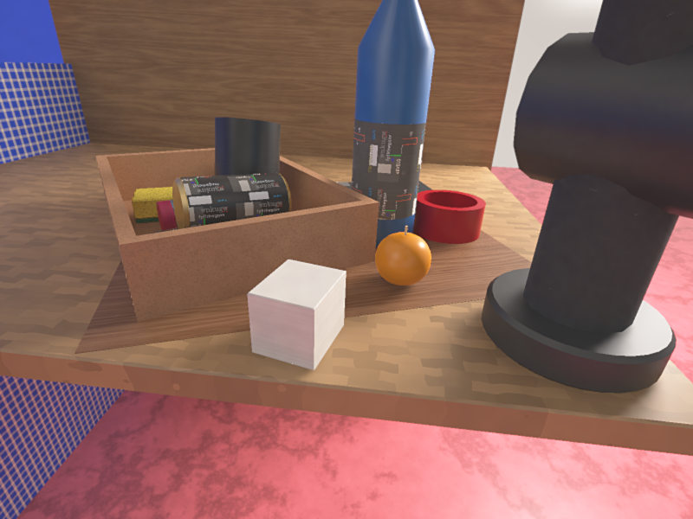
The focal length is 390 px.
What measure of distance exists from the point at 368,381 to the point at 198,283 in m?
0.184

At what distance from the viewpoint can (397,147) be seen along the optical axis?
1.500ft

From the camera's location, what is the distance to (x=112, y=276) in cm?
42.1

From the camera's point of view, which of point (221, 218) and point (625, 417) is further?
point (221, 218)

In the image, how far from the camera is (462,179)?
0.865m

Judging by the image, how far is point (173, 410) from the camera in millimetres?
1253

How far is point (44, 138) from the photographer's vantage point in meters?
0.934

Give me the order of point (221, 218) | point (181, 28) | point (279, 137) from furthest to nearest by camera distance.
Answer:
point (181, 28) → point (279, 137) → point (221, 218)

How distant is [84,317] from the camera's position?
1.154ft

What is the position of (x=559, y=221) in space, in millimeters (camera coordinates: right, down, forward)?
(159, -28, 294)

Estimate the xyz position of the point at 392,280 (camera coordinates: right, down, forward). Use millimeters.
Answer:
(48, 22, 408)

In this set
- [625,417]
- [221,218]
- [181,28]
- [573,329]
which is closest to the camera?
[625,417]

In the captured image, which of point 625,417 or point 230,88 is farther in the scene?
point 230,88

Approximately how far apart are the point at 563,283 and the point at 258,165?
1.262 feet

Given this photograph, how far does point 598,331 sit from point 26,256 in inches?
23.13

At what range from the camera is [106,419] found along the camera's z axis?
121.0cm

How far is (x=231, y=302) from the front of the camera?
0.383 meters

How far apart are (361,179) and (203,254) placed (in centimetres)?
22.0

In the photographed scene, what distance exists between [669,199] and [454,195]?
36.0cm

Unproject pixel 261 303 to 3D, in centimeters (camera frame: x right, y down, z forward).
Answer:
(-6.3, 3.3, 29.1)

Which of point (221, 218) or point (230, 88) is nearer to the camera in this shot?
point (221, 218)

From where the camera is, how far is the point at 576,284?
293 millimetres

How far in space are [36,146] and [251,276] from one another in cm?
86.4
